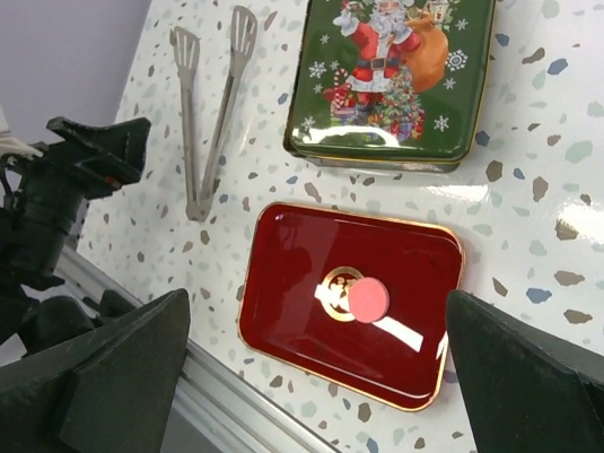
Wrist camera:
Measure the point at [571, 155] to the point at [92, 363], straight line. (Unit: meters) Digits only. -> 0.382
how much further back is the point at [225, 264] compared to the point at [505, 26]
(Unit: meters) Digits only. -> 0.161
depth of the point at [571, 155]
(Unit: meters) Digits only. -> 0.353
